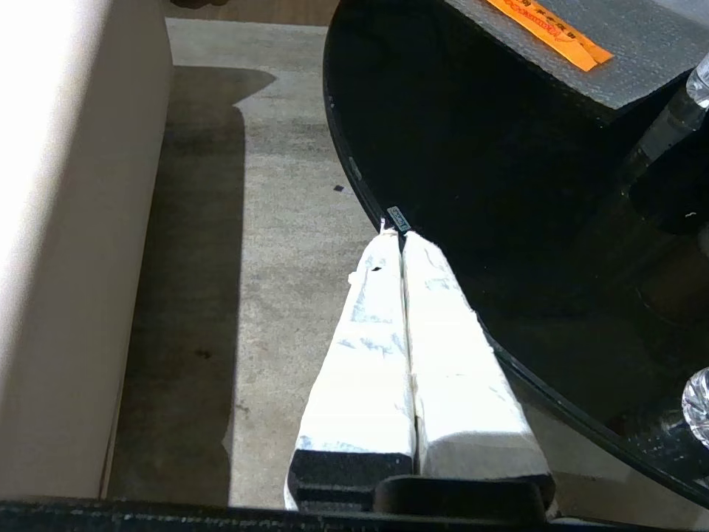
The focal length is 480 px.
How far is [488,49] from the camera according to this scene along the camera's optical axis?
541mm

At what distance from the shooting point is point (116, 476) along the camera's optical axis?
0.638 meters

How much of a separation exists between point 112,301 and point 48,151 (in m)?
0.179

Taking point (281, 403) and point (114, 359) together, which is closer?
point (114, 359)

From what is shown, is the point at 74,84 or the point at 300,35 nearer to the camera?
the point at 74,84

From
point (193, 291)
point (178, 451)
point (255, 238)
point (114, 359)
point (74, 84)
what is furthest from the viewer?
point (255, 238)

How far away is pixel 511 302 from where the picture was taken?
354 mm

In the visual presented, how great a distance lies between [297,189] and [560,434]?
2.092 feet

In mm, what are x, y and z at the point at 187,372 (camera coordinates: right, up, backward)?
(-255, -164, -727)

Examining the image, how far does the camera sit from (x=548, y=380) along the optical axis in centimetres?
32.2

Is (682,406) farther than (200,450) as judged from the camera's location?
No

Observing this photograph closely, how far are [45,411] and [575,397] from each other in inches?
15.27

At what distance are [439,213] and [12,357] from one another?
327 mm

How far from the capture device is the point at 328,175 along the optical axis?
980 mm

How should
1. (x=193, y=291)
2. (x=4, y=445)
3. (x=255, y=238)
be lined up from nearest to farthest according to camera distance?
(x=4, y=445)
(x=193, y=291)
(x=255, y=238)

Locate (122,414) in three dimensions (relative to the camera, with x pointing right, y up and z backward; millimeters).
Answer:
(-336, -215, -683)

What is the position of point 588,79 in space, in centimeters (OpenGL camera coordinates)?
(25.5, 20.3, -52.1)

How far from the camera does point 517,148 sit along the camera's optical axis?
0.453 m

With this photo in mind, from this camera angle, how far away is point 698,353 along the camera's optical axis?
0.351 metres

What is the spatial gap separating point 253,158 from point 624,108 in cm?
68.9

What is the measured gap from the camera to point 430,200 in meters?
0.401

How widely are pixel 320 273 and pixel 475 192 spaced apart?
1.556 ft

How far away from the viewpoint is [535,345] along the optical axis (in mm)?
336
